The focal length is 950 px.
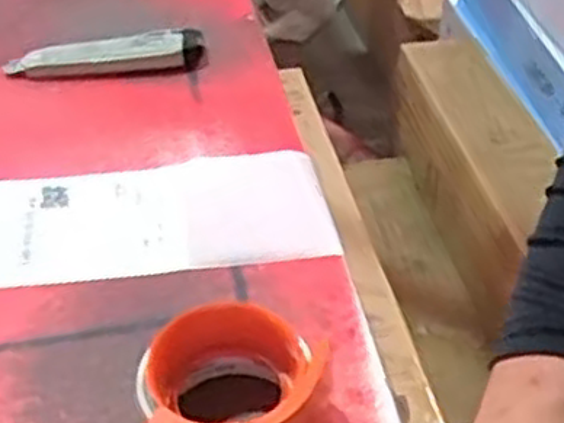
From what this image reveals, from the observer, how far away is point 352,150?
179.1 centimetres

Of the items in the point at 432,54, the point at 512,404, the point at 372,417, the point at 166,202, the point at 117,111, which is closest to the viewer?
the point at 512,404

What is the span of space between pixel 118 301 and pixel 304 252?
0.404ft

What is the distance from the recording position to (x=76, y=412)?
523 mm

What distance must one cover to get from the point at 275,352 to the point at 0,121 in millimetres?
335

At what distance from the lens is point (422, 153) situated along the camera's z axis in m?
1.233

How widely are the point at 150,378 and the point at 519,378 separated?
0.696 feet

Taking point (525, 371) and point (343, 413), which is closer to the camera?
point (525, 371)

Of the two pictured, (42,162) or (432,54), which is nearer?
(42,162)

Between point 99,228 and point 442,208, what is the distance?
2.191ft

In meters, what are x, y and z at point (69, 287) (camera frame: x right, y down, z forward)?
(-0.133, 0.047, 0.587)

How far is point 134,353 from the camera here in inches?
21.84

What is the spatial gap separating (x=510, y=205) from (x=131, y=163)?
0.556 m

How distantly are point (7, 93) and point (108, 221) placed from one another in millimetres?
171

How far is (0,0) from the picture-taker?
817mm

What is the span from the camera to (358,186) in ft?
3.862

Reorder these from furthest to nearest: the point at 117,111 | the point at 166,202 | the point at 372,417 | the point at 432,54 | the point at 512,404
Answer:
the point at 432,54
the point at 117,111
the point at 166,202
the point at 372,417
the point at 512,404

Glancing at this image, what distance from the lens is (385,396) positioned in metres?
0.524

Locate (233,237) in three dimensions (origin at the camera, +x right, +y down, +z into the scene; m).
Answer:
(-0.032, 0.017, 0.621)

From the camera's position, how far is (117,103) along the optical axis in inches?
28.86

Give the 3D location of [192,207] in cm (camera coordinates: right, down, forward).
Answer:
(-6.1, -0.3, 64.2)

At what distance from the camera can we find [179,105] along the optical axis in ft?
2.368

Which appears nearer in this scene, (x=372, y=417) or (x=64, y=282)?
(x=372, y=417)
